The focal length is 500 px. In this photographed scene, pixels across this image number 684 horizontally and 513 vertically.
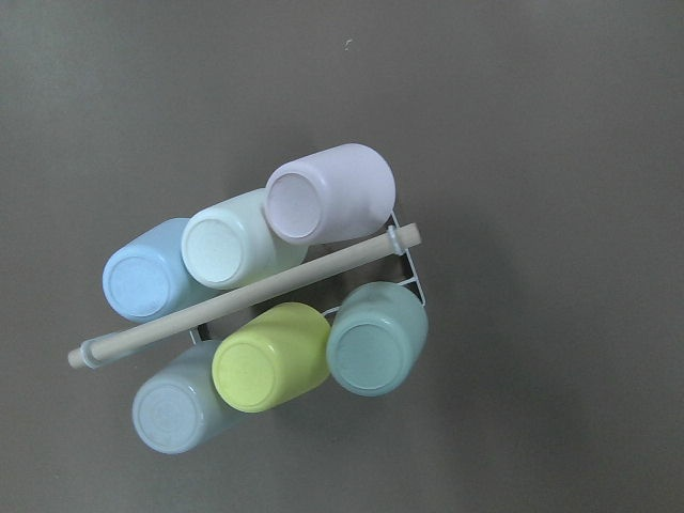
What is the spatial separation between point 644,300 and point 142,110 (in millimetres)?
529

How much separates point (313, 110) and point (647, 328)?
0.378m

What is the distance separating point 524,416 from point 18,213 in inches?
22.32

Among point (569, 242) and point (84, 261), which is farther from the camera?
point (84, 261)

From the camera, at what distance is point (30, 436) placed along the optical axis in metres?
0.538

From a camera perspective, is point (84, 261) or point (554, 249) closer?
point (554, 249)

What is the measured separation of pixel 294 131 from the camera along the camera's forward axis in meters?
0.499

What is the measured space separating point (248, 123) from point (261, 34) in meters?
0.090

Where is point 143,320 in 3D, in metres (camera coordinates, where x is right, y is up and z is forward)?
(-0.142, -0.043, 0.354)

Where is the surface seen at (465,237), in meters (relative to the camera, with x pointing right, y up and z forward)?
(0.118, 0.021, 0.478)

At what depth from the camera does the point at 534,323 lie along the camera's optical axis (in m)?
0.470

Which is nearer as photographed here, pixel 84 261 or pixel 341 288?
pixel 341 288

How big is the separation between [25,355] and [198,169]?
0.280 meters

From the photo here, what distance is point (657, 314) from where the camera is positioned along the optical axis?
45.6cm

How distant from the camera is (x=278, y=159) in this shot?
0.501 meters

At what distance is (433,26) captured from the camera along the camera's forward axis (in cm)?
48.1

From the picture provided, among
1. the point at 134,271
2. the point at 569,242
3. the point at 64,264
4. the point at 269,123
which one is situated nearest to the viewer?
the point at 134,271

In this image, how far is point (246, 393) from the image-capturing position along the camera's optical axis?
0.333 meters

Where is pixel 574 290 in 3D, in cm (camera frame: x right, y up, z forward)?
(21.7, -2.9, 46.6)

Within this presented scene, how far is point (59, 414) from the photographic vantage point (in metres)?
0.533

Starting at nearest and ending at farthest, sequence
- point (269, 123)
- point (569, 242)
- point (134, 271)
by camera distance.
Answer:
point (134, 271) → point (569, 242) → point (269, 123)

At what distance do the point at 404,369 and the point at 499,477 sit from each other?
230 mm

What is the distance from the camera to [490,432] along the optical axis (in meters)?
0.475
